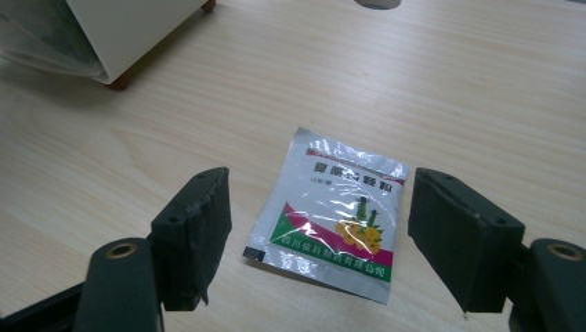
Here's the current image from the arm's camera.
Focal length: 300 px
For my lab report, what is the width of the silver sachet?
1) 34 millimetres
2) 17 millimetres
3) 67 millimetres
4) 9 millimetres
3)
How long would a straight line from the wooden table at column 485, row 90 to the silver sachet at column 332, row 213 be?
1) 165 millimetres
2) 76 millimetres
1)
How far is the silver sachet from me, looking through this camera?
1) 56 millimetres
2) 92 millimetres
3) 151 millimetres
3)
